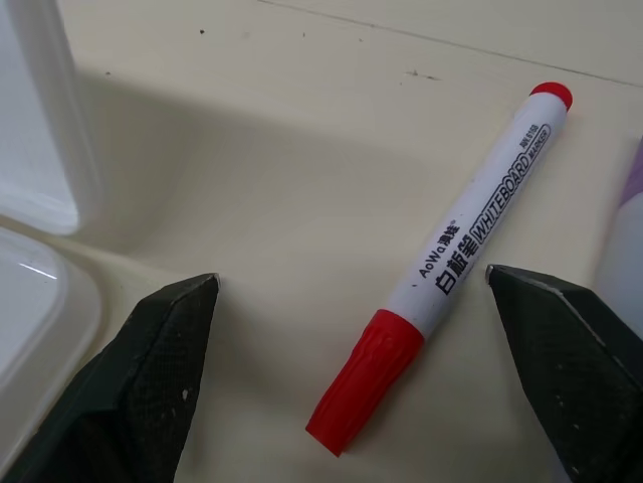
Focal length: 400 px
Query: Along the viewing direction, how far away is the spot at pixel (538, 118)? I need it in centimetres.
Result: 12.0 centimetres
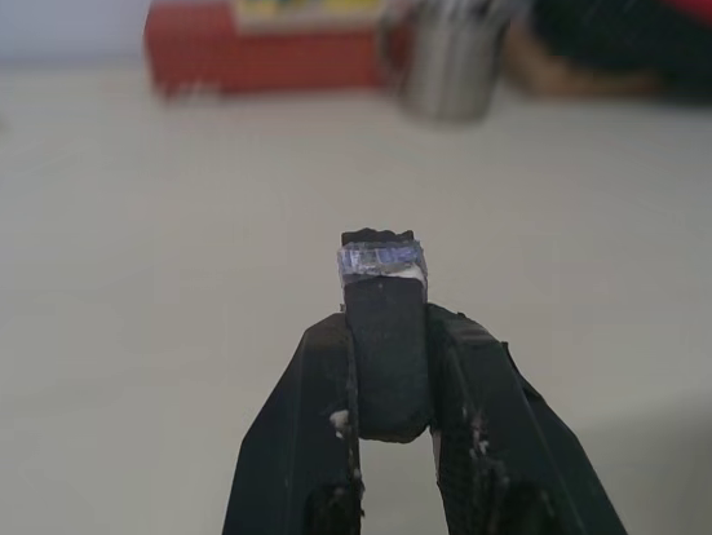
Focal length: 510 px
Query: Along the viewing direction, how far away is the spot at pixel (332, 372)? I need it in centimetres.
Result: 7.3 centimetres
